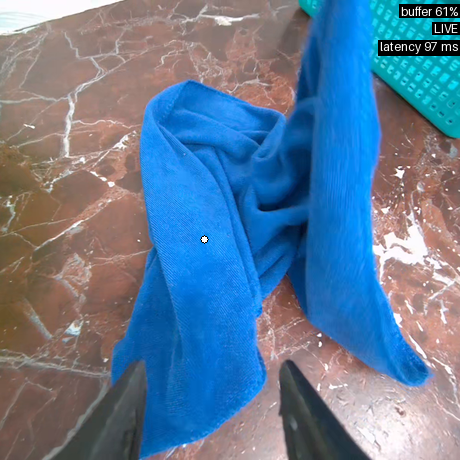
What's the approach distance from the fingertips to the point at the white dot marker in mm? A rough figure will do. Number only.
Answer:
100
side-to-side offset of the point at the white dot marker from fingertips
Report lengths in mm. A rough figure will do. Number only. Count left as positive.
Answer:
+4
